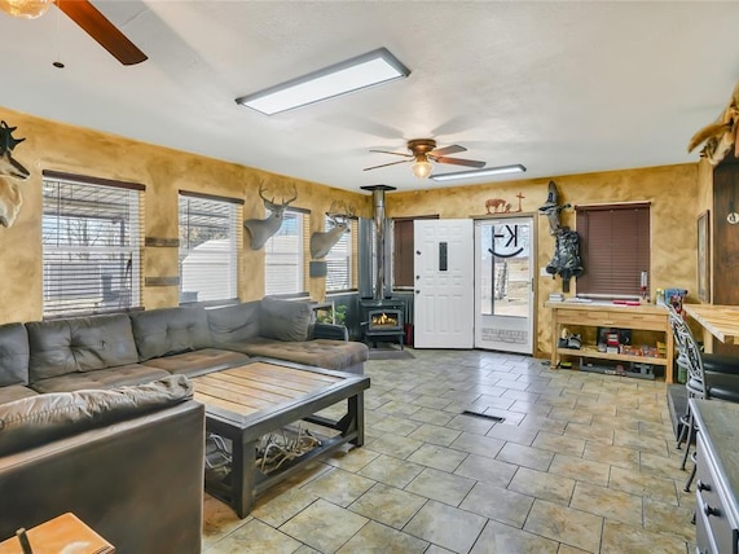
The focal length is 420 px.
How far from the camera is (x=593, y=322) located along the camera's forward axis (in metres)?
5.30

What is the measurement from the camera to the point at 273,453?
9.63 feet

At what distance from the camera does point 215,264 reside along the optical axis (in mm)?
4983

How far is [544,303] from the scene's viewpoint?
606cm

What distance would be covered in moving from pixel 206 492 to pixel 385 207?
17.8ft

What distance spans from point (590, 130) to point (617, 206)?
2.20 meters

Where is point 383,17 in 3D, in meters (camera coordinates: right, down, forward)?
(0.07, -1.26, 2.04)

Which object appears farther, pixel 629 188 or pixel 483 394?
pixel 629 188

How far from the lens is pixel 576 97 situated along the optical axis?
309cm

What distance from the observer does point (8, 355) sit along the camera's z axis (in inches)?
119

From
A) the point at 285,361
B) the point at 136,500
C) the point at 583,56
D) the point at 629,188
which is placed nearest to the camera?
the point at 136,500

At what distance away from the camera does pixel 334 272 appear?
6931 millimetres

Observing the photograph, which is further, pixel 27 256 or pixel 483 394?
pixel 483 394

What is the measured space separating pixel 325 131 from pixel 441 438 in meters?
2.82

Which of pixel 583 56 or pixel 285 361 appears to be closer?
pixel 583 56

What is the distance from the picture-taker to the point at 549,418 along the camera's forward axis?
3.80m

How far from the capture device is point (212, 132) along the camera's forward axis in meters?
3.85

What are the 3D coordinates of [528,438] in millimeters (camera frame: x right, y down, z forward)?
(1260, 1278, 3366)

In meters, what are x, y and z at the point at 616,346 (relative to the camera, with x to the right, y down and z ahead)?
(3.10, 0.87, 5.35)

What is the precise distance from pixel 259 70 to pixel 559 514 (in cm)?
312

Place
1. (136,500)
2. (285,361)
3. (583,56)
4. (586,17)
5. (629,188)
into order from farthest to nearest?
(629,188) > (285,361) > (583,56) > (586,17) > (136,500)

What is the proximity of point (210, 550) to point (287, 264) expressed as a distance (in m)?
4.27

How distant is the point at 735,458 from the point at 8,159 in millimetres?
4287
